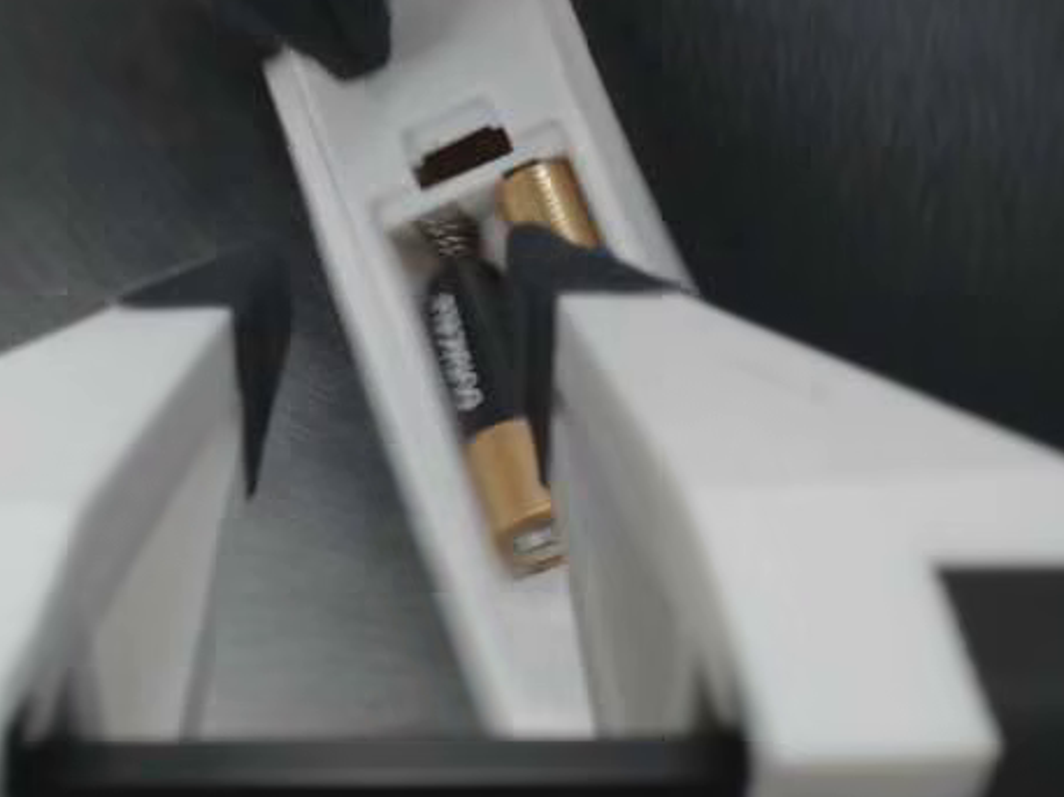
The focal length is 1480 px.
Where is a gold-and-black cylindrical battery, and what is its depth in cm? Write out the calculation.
Pixel: (537, 194)
Endpoints: (514, 225), (583, 196)
Apparent size = sqrt((583 - 514)^2 + (225 - 196)^2) = 75 px
Actual size ≈ 1.1 cm
Depth = focal length * actual size / apparent size = 1480 * 1.1 / 75 = 21.7 cm
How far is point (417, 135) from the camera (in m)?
0.227
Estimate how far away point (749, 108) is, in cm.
23.7
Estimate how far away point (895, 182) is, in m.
0.226
